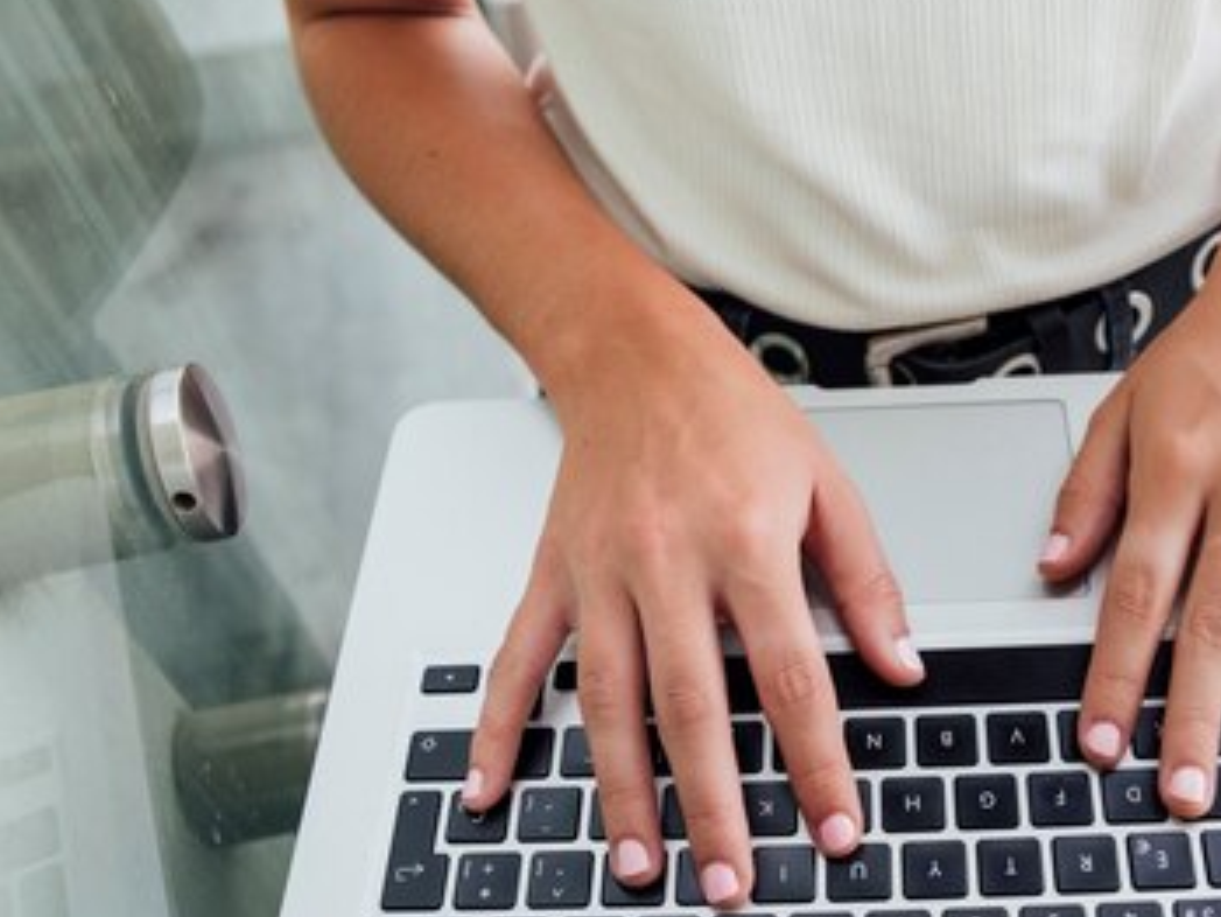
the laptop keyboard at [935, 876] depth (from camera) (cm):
51
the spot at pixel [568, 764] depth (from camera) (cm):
54
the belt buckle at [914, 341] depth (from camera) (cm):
64
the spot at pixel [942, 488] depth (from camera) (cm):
60
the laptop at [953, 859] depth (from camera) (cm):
52
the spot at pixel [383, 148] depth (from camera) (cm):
63
